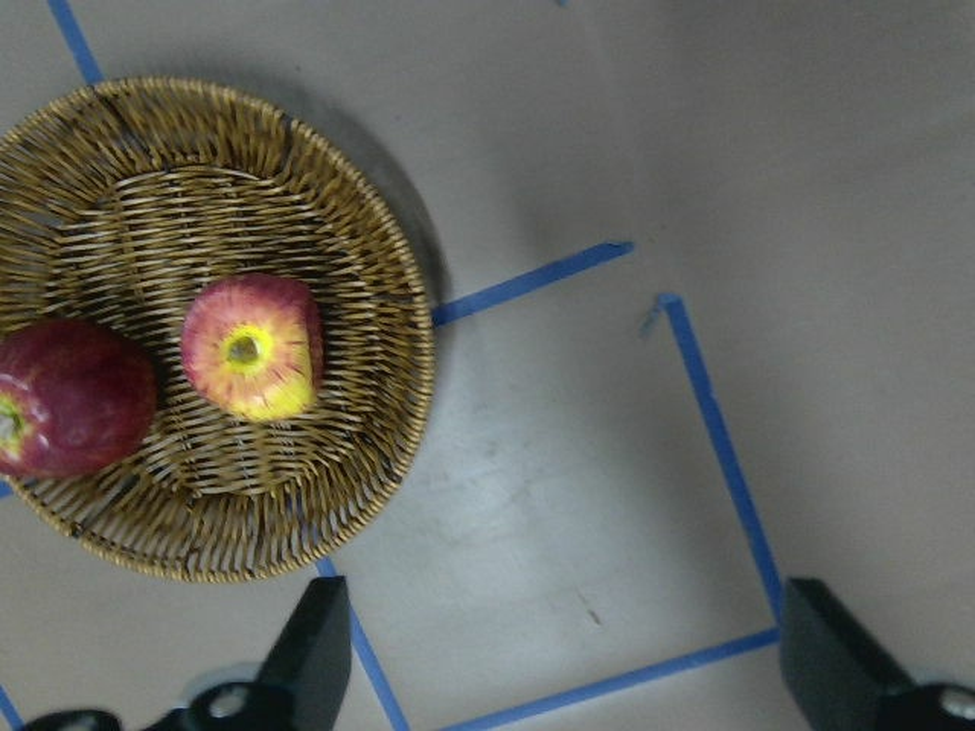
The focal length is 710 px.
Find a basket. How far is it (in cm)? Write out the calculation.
Pixel: (147, 189)
Edge pixels: (217, 86), (217, 580)
Apparent size = 580 - 86 = 494 px
Physical size: about 24.9 cm
Distance from the camera = focal length * physical size / apparent size = 710 * 24.9 / 494 = 35.8 cm
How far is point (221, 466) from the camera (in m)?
0.392
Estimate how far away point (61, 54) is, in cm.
35.2
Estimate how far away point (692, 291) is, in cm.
36.9
